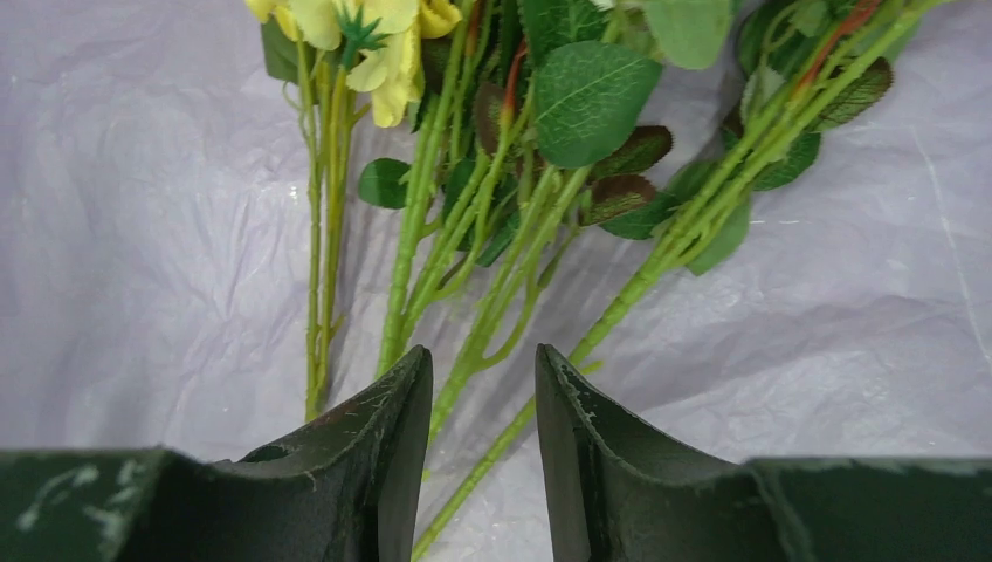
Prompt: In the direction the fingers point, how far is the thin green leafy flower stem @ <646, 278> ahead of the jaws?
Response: About 30mm

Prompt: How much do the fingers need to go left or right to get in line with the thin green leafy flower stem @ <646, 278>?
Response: Right by 54mm

